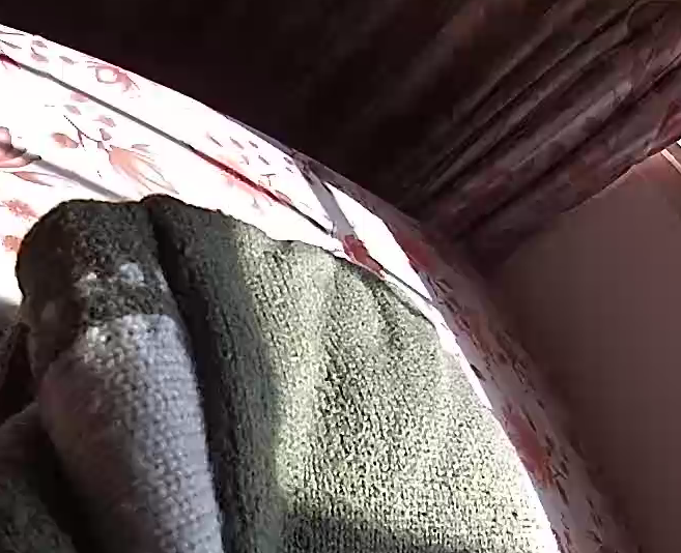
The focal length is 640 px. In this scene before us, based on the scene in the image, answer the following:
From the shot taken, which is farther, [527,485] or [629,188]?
[629,188]

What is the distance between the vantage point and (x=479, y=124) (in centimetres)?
74.4

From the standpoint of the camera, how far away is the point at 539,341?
781mm

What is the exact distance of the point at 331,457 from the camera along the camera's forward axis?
137mm

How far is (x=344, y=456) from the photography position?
0.461 feet

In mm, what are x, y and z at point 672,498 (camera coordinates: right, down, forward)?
(386, 212, 620)

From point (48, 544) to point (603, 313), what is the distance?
75.6 centimetres

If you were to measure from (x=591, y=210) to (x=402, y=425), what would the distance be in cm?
70.2

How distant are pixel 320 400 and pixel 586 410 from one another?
0.653m

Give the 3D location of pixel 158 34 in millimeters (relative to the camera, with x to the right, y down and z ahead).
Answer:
(-399, -613, 1447)

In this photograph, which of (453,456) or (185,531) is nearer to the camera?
(185,531)

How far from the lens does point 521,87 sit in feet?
2.371

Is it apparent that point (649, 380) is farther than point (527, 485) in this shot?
Yes

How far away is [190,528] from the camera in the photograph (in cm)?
8.4

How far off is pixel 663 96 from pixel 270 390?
712 millimetres

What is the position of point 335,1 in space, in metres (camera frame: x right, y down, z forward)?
(0.017, -0.504, 1.090)

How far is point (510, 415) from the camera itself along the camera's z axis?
51.2 centimetres

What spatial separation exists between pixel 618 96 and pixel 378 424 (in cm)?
64.1

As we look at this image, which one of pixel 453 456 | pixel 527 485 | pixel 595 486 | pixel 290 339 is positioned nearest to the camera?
pixel 290 339

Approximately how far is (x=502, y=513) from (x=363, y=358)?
0.063 m

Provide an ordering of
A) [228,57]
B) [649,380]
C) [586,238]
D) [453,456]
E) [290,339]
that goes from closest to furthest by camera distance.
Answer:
[290,339], [453,456], [649,380], [586,238], [228,57]

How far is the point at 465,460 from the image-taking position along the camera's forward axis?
18.1 cm

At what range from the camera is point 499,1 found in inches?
33.24
